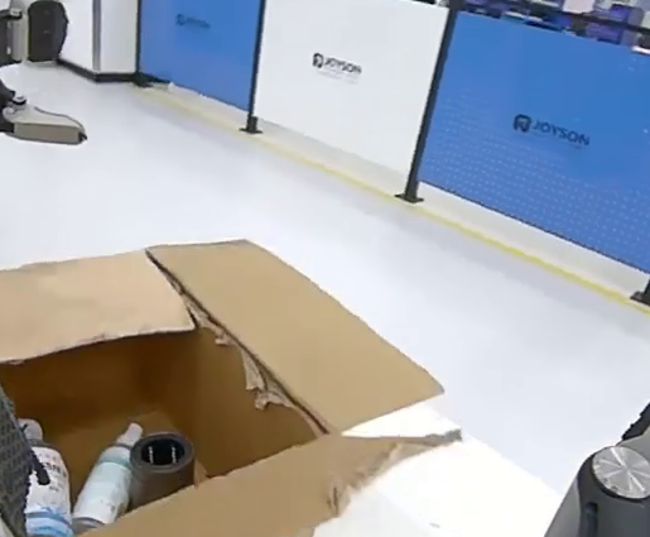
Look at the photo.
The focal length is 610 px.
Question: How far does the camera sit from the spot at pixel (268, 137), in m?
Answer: Approx. 4.24 m.

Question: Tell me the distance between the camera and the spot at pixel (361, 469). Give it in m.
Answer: Approx. 0.39 m.

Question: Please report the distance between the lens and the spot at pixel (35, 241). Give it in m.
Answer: Approx. 2.34 m.

